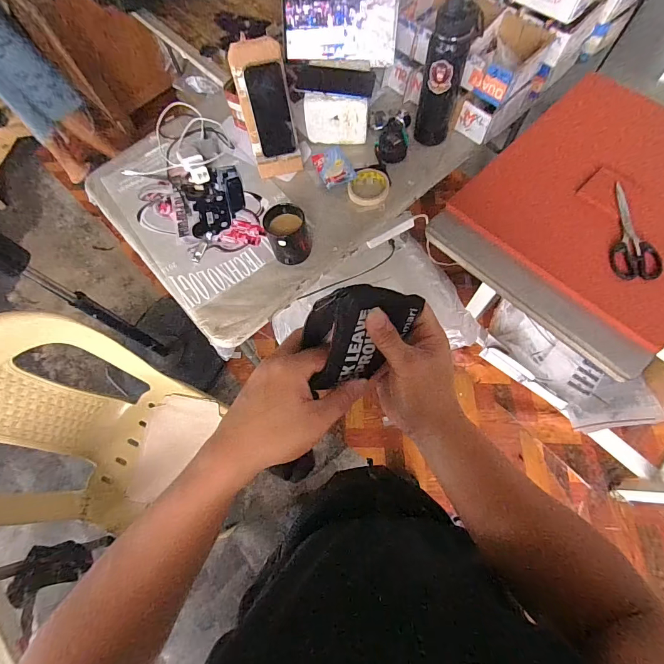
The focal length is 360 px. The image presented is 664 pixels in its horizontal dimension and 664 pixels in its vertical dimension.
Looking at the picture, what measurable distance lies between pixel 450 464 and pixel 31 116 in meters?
2.06

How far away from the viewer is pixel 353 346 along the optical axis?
1.074ft

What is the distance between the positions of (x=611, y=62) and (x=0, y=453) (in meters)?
2.48

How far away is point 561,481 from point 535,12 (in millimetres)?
1413

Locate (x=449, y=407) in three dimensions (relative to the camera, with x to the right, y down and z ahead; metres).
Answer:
(0.104, 0.067, 0.321)

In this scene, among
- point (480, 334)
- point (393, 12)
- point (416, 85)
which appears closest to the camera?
point (393, 12)

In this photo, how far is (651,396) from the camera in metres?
1.05

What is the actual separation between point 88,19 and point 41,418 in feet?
6.26

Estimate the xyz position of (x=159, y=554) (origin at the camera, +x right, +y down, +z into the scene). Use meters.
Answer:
(-0.123, 0.159, 0.259)

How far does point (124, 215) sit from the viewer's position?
2.875 feet

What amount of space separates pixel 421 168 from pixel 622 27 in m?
0.69

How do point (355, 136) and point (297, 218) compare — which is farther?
point (355, 136)

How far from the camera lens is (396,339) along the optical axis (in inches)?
12.64

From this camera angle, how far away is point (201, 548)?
28.5 centimetres

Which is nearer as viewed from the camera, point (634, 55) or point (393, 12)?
point (393, 12)

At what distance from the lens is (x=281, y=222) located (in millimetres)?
717

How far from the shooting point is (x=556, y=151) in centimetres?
69.3

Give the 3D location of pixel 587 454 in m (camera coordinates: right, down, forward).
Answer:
(0.952, 0.457, 1.356)

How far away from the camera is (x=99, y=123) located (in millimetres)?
2075

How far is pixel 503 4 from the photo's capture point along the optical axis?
2.713ft

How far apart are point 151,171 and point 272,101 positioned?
1.215 ft

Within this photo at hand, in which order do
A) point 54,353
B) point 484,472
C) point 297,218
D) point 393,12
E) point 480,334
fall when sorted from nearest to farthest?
point 484,472 < point 297,218 < point 393,12 < point 480,334 < point 54,353

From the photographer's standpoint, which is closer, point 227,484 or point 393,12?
point 227,484
